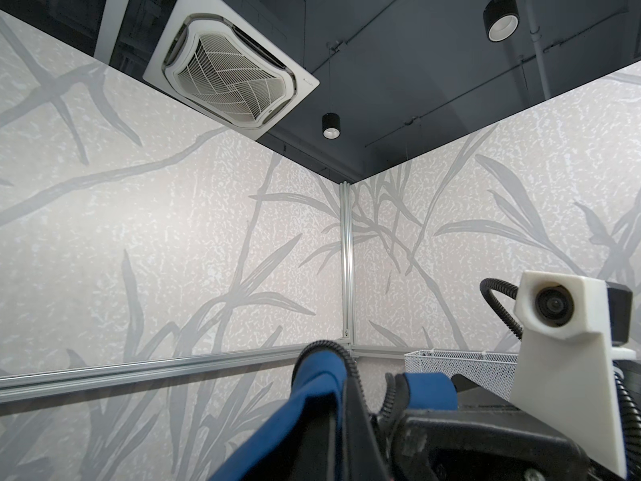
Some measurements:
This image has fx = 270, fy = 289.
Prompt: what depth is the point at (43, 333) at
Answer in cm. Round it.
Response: 46 cm.

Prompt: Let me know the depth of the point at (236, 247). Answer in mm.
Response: 716 mm.

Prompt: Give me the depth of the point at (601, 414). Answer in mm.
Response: 115 mm.

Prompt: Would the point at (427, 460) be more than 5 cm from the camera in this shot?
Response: Yep.

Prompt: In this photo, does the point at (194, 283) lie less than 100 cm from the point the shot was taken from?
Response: Yep.

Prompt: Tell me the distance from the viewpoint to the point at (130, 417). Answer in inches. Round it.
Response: 20 in.

